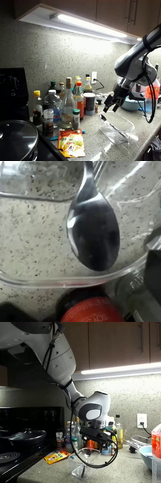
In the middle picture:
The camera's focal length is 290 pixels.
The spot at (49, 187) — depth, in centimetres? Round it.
Its depth is about 24 cm.

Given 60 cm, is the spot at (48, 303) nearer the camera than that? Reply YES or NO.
YES

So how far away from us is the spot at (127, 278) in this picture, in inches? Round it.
The depth is 15 in.

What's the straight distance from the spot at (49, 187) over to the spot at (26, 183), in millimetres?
Just about 22 mm.

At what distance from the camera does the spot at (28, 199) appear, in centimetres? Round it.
Roughly 24 cm from the viewpoint.

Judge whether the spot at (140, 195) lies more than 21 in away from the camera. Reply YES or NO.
NO

